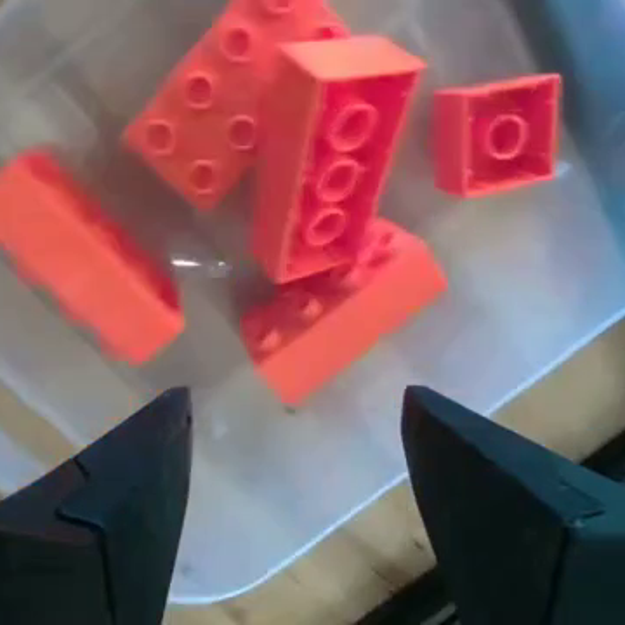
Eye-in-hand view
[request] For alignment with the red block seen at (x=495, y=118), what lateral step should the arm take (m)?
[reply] right 0.064 m
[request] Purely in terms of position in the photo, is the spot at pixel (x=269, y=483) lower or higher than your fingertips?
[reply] lower
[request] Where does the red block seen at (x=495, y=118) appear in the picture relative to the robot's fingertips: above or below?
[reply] above
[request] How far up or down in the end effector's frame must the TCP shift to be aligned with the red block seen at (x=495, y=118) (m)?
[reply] up 0.052 m
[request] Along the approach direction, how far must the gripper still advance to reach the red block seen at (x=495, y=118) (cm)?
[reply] approx. 8.5 cm
